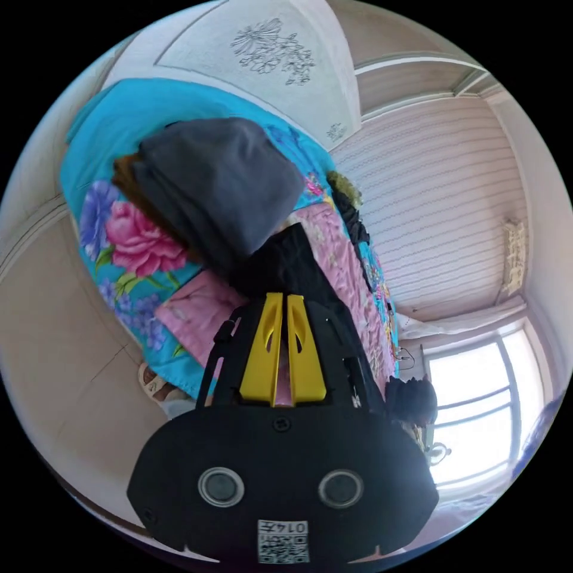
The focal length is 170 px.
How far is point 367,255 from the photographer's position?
147.8 centimetres

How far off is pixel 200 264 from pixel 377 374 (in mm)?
1074

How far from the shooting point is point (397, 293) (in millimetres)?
2402

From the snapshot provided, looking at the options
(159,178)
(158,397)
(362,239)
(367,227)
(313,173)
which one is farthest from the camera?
(367,227)

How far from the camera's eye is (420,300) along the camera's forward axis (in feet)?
7.459

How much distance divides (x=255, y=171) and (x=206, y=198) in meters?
0.131

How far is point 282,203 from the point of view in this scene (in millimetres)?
291

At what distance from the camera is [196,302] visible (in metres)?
0.208

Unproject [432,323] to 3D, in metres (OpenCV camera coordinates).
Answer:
(2.418, 0.534, 2.189)

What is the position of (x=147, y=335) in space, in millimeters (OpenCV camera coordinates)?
(-207, 63, 188)

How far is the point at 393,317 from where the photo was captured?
2.043 meters

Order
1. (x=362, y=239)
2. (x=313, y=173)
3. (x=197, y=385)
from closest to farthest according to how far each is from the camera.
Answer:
(x=197, y=385)
(x=313, y=173)
(x=362, y=239)

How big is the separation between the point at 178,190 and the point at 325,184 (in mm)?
1123

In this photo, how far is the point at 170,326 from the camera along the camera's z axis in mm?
186

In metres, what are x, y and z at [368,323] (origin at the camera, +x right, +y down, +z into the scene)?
(0.447, 0.175, 0.877)

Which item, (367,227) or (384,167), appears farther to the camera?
(367,227)

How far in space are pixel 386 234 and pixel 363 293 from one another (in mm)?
1668

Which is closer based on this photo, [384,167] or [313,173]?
[313,173]

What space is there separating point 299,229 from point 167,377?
0.435m

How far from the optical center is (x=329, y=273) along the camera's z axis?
1.942ft

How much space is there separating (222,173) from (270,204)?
0.312ft

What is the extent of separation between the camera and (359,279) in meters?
0.875

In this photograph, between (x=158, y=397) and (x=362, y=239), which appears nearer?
(x=158, y=397)
